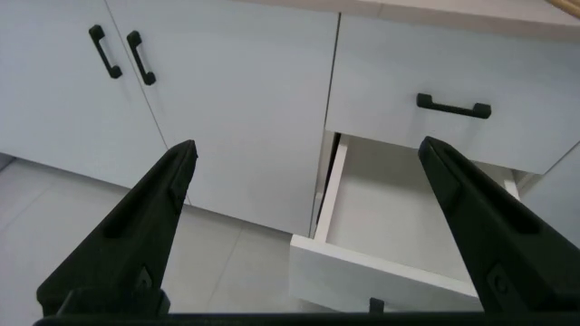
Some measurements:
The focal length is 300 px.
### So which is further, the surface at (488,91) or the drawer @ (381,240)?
The drawer @ (381,240)

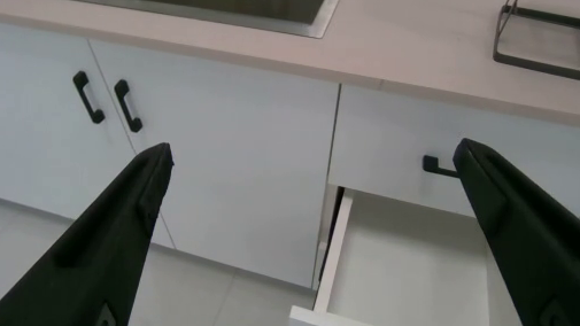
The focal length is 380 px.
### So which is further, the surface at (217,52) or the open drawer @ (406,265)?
The open drawer @ (406,265)

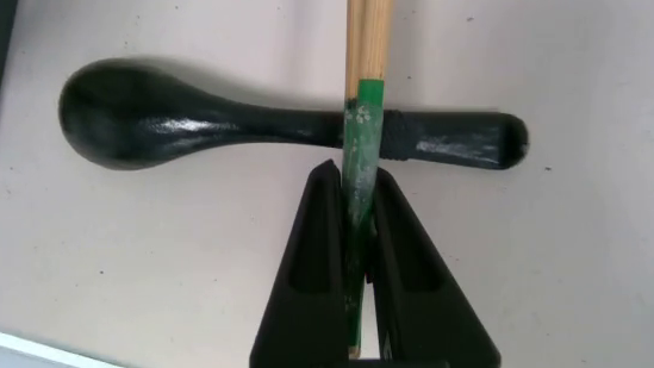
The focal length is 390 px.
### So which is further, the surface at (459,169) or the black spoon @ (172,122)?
The surface at (459,169)

